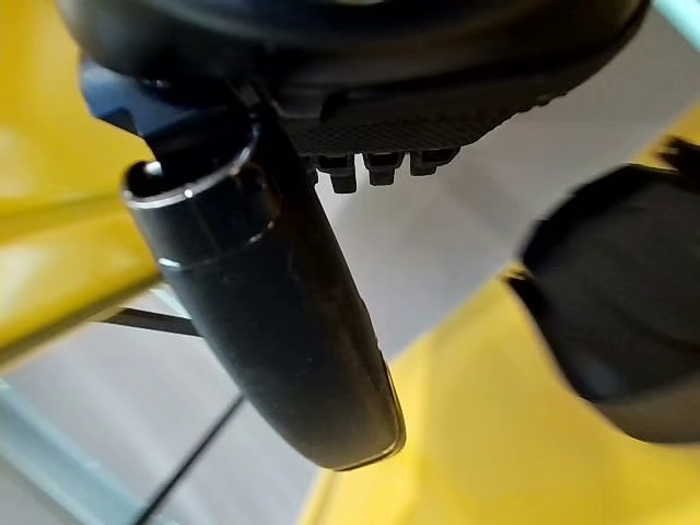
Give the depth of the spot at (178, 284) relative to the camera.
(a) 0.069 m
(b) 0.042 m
(a) 0.069 m
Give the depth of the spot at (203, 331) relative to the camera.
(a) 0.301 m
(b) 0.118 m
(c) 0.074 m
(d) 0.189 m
(c) 0.074 m
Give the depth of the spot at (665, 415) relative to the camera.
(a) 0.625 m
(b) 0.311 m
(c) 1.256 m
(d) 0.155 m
(d) 0.155 m
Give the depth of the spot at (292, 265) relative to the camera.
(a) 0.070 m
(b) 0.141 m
(a) 0.070 m
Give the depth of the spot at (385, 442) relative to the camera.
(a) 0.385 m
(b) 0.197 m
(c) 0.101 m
(c) 0.101 m
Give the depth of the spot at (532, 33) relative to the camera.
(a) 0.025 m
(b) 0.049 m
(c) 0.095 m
(b) 0.049 m
